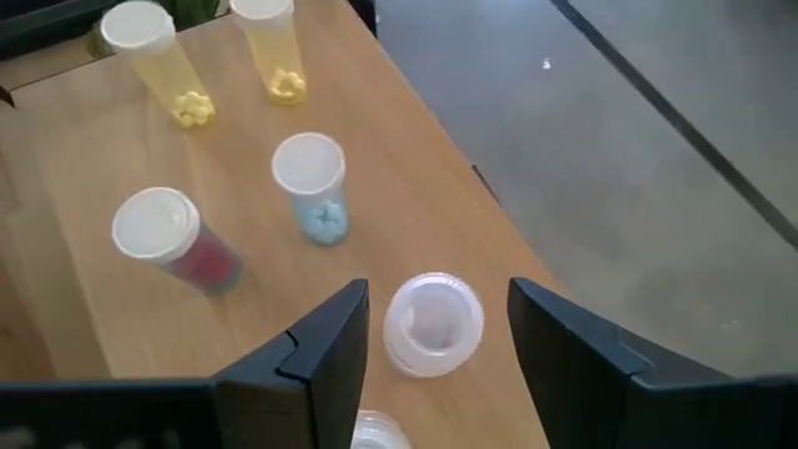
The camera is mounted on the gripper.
Q1. Seen by the camera, which item is not farther left, the pale yellow bottle at 137,25 or the white cap at 437,317?
A1. the white cap

Q2. If the white cap at 437,317 tows the pale yellow bottle at 137,25 behind it, which way is the pair heading in the image, left or right?
A2. right

Q3. In OpenGL-style texture coordinates with v = 0 at the bottom of the image, which has the smaller v, the pale yellow bottle at 137,25 or the white cap at 437,317?
A3. the white cap

